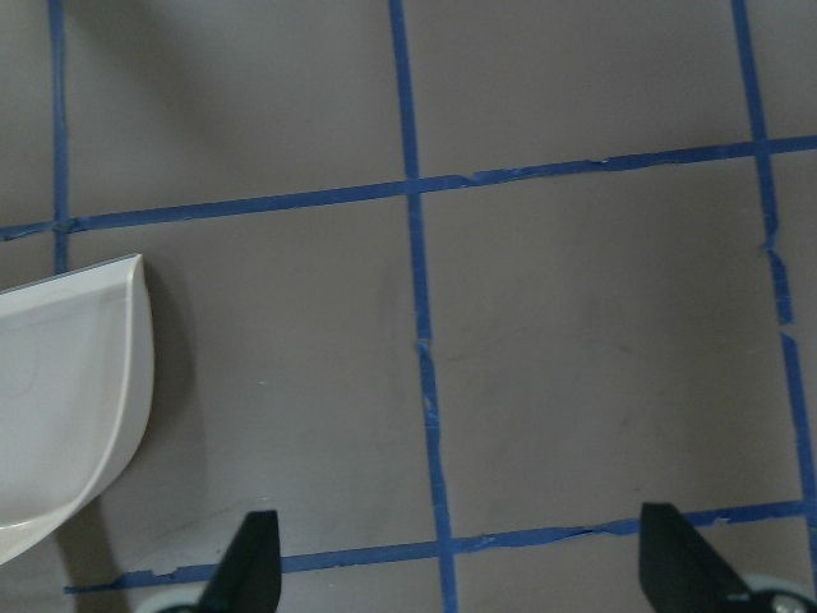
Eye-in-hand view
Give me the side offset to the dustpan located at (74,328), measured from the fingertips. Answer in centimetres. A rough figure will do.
left: 24 cm
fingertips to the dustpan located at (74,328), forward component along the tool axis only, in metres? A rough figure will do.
0.23 m
